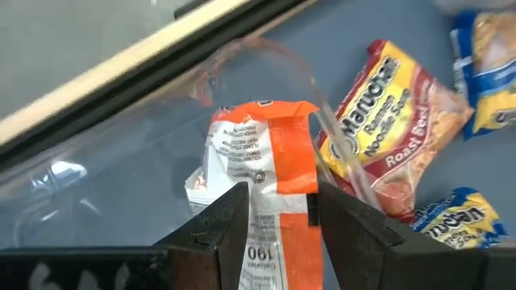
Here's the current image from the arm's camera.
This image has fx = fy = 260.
**For the blue-and-yellow crinkly ramen packet at 484,31, what's the left/right correction for the gripper?**
18.8 cm to the right.

**Teleop check — nudging the hand 40 cm forward, would it still be short of the blue-and-yellow crinkly ramen packet at 484,31? (Y/N)**
N.

**How far forward is the orange-and-yellow plastic packet at 260,153, measured from the fingertips along where the gripper points?**
0.6 cm.

**To have my jaws aim straight at the blue-and-yellow crinkly ramen packet at 484,31, which way in my camera view: up or down?**
Up.

**Find the gripper displacement, left-right and up-down in the camera view, that aligns it with the orange-and-yellow plastic packet at 260,153.**
1.0 cm to the left, 1.5 cm up.

